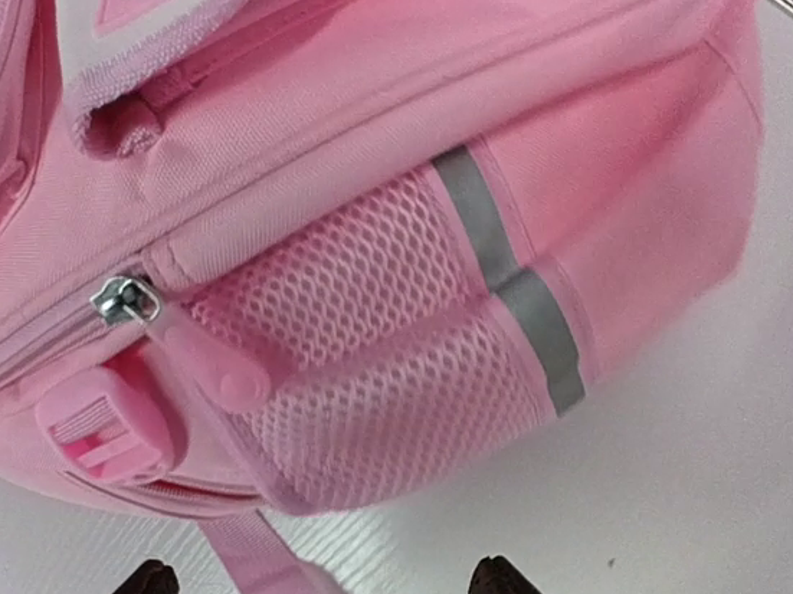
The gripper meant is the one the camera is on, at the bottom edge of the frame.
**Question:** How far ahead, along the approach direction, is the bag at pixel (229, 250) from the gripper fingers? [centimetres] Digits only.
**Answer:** 3.5

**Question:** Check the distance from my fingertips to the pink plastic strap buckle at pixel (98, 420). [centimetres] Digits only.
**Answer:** 7.3

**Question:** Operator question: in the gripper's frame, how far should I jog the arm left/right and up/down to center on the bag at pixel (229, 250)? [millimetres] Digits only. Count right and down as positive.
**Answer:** -23, -59

